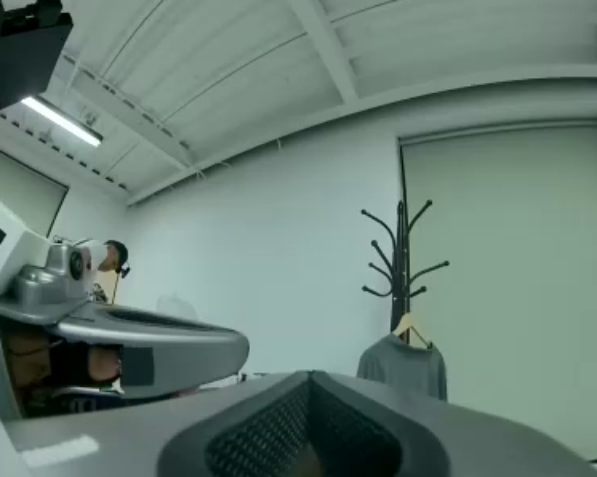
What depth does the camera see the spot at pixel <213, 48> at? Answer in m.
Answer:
1.493 m from the camera.
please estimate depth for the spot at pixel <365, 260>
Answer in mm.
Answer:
The camera is 1307 mm from the spot at pixel <365, 260>.
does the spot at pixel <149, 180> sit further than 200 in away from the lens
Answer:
no
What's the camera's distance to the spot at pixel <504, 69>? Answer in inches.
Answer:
Depth: 40.9 in.
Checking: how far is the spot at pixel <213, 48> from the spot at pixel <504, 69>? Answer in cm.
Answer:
My estimate is 195.8 cm.
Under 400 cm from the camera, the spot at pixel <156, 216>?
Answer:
yes
